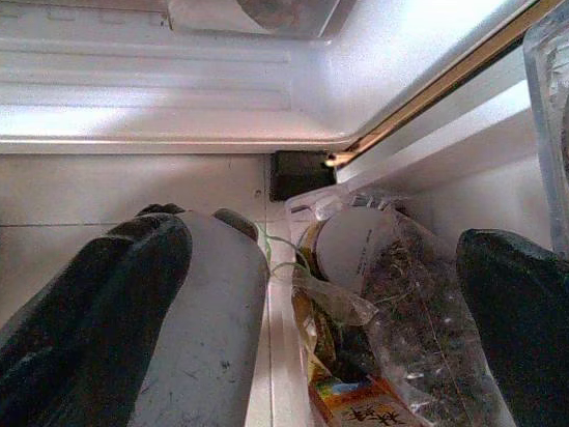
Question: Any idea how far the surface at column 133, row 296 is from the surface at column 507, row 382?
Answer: 74 millimetres

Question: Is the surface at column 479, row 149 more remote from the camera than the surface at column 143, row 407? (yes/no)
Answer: Yes

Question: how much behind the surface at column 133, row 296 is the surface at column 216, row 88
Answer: 391 millimetres

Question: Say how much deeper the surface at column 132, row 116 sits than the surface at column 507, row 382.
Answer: 367 millimetres

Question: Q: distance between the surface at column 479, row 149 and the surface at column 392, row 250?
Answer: 130 millimetres

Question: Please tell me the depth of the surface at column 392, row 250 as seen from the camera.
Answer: 348 millimetres

